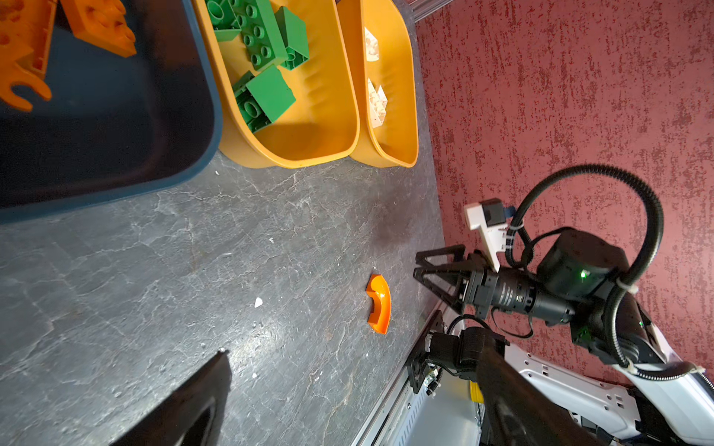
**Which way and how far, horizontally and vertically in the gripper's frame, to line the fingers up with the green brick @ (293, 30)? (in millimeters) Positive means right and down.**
[-63, -137]

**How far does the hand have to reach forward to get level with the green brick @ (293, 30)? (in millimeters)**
259

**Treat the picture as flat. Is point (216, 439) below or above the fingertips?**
below

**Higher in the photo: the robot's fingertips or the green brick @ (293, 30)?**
the green brick @ (293, 30)

